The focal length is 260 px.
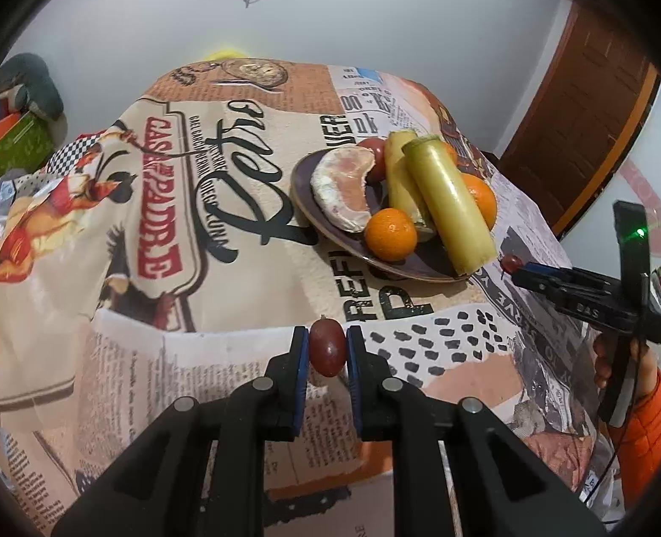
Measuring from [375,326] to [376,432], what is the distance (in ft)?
0.339

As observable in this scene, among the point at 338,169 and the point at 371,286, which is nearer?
the point at 371,286

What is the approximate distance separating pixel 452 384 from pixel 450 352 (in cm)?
2.4

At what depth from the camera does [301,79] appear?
0.397m

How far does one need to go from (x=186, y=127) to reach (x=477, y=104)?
1899mm

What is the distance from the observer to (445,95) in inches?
49.70

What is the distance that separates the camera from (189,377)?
0.126 meters

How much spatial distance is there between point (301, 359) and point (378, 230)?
0.342 ft

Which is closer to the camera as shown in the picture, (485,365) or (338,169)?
(485,365)

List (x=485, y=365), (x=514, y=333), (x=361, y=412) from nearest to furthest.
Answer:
(x=361, y=412), (x=485, y=365), (x=514, y=333)

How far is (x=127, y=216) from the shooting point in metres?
0.159

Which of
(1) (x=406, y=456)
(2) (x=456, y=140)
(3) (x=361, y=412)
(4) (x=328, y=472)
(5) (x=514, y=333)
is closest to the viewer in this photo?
(1) (x=406, y=456)

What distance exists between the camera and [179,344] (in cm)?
13.7

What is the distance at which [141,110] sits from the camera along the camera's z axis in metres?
0.228

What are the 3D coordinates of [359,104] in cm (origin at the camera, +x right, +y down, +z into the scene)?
(4.9, -27.5, 37.4)

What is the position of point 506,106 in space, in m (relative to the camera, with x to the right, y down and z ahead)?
(1.368, -1.253, 1.379)

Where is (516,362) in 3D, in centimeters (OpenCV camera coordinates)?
(15.7, 7.9, 16.8)

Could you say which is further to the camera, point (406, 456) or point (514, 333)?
point (514, 333)

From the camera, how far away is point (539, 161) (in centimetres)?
138.5

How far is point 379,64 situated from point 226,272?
1.403m

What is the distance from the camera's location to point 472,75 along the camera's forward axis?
3.717 ft

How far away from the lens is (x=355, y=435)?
0.123 m

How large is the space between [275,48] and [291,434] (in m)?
1.315
